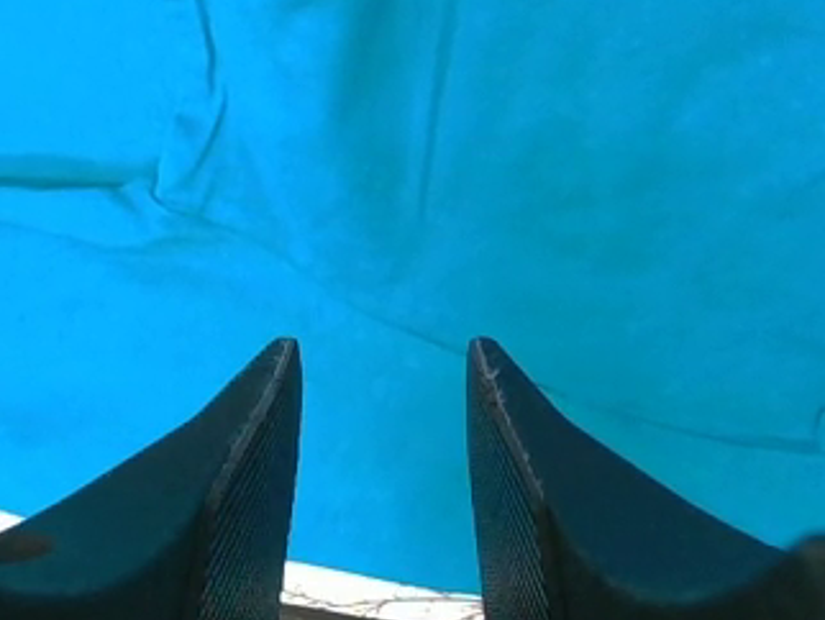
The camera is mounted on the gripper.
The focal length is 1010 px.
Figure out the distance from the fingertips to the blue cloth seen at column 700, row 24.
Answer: 3.7 inches
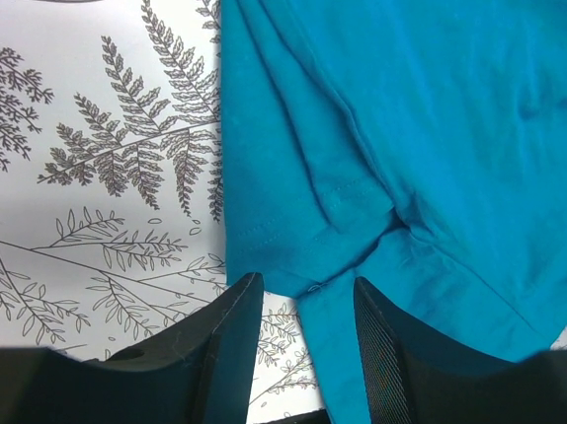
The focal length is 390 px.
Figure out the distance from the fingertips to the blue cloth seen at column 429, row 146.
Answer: 3.6 inches
